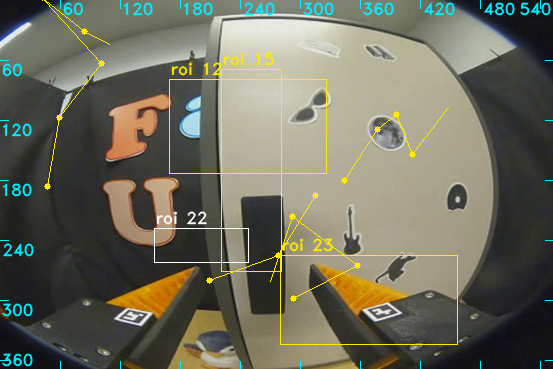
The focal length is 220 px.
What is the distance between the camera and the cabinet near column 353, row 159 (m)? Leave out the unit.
0.205

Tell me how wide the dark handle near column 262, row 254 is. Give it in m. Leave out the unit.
0.038

